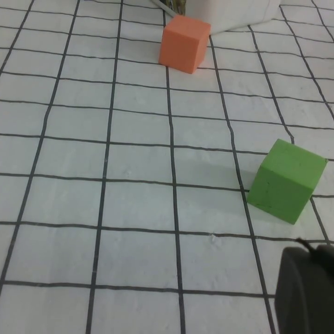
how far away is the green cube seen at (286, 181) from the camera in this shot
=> 260mm
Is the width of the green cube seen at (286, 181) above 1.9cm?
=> Yep
